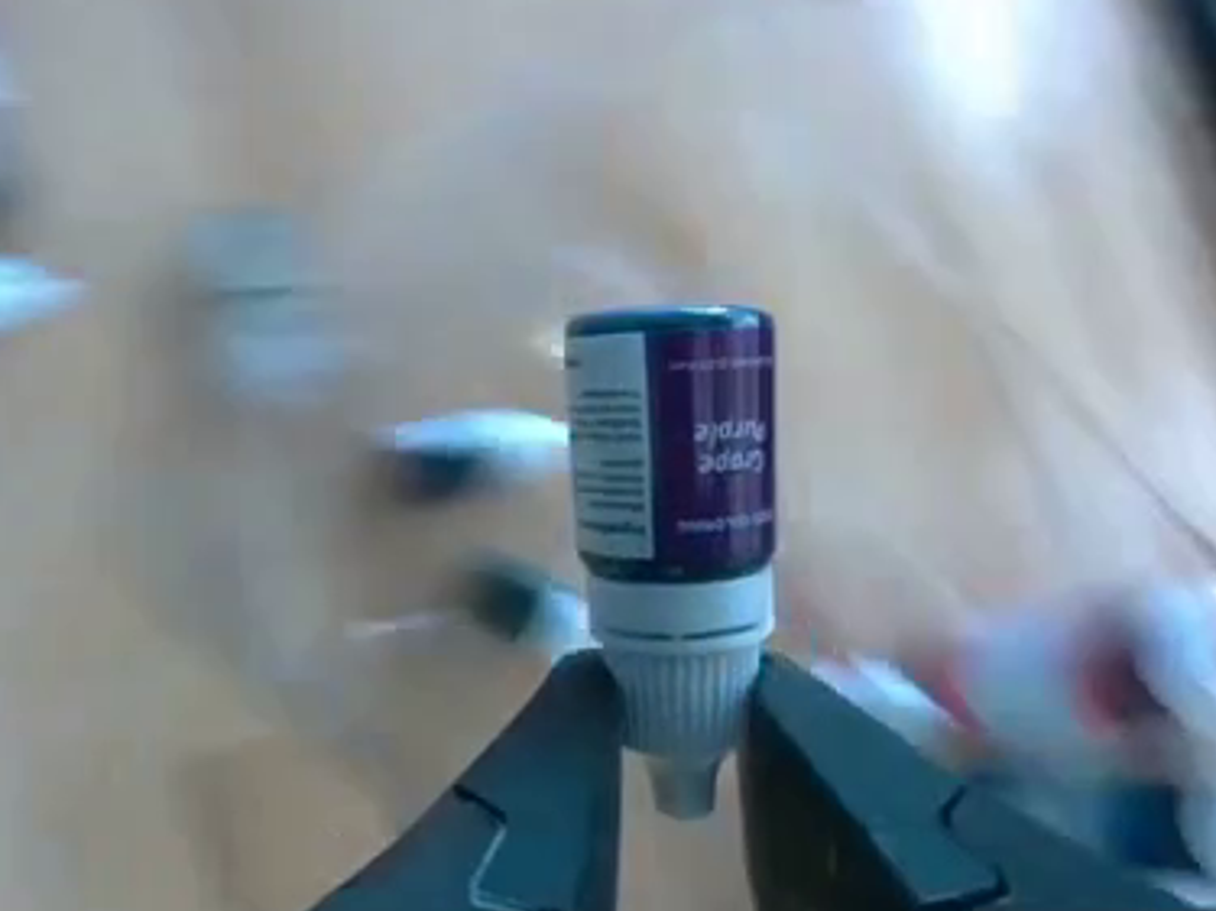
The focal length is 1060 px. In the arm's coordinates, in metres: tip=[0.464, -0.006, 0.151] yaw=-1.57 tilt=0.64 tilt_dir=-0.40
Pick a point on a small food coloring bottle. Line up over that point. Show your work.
Small food coloring bottle: pixel (672, 442)
Where the gripper would land: (460, 747)
Offset right in the picture ≈ -0.010 m (measured in the arm's xy plane; from this camera angle, the point appears right of the landing spot)
Offset up in the picture ≈ 0.022 m
Picture right, in the arm's axes = (cos(yaw), sin(yaw)) = (cos(-1.57), sin(-1.57)) = (0.001, -1.000)
Picture up, in the arm's axes = (-sin(yaw), cos(yaw)) = (1.000, 0.001)
Move = offset right × picture right + offset up × picture up = -0.010 × (0.001, -1.000) + 0.022 × (1.000, 0.001) = (0.022, 0.010) m
Target = tip + move = (0.464, -0.006) + (0.022, 0.010) = (0.486, 0.004) m
Length of the move = √(0.022² + 0.010²) = 0.024 m
Lined up before moving (within 0.02 m)? 0.024 ≥ 0.02, so no
